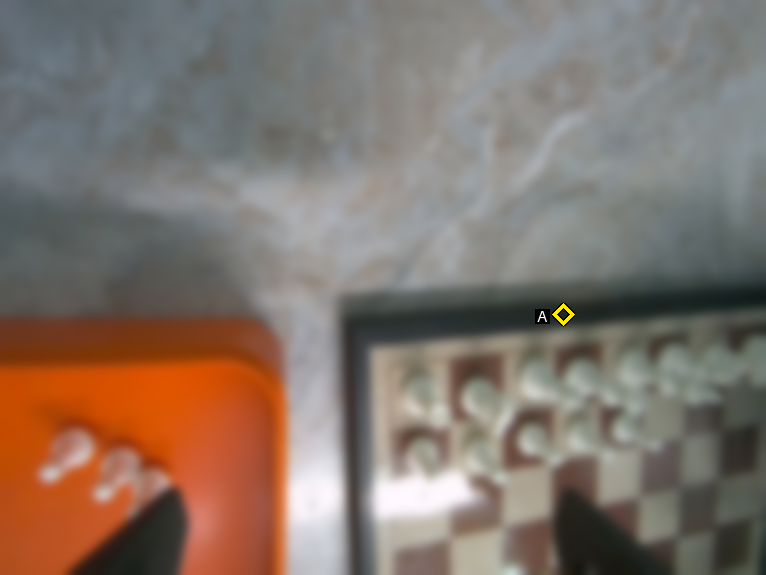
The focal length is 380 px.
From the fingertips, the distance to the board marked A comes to 16.1 centimeters.
